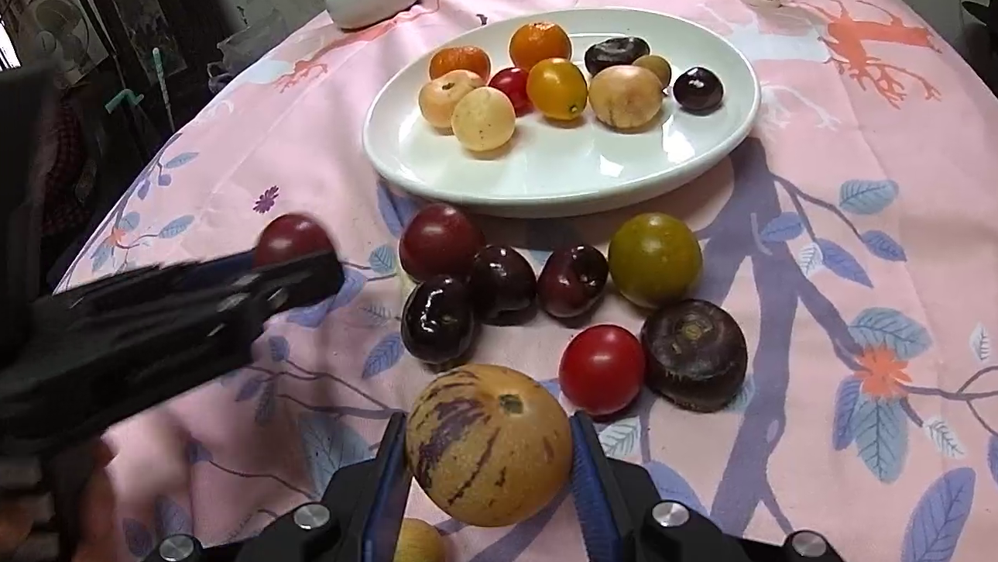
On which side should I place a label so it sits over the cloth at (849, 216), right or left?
right
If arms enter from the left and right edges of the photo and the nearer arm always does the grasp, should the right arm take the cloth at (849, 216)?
yes
